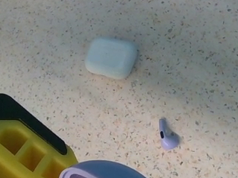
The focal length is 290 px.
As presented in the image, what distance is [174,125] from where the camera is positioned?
11.73 inches

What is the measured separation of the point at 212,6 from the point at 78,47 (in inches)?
6.42

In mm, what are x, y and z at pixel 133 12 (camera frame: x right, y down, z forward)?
(17, -91, 362)

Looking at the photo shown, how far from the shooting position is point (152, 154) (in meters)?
0.30

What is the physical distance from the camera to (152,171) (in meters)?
0.29

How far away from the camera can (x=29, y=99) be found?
37.9 cm

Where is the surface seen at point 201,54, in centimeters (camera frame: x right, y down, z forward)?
(8.6, -3.5, 31.3)

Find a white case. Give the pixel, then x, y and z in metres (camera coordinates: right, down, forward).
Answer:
[110, 57], at (-0.009, -0.034, 0.330)

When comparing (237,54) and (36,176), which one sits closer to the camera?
(36,176)

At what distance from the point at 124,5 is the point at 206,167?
0.22 meters

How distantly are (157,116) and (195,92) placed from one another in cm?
4.5

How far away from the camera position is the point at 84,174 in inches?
4.01

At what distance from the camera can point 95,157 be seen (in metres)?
0.32

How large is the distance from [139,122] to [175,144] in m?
0.05

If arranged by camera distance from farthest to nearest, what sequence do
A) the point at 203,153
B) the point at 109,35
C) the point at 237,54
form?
the point at 109,35
the point at 237,54
the point at 203,153

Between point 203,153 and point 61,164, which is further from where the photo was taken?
point 203,153

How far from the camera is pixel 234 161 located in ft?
0.88

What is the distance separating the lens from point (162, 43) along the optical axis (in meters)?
0.33
